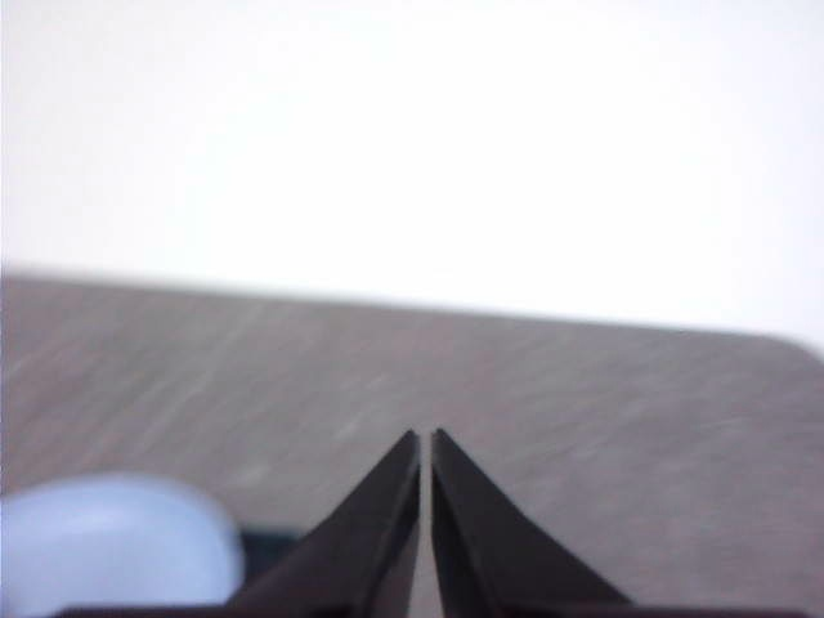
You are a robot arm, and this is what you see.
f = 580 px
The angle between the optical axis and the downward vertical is 65°.
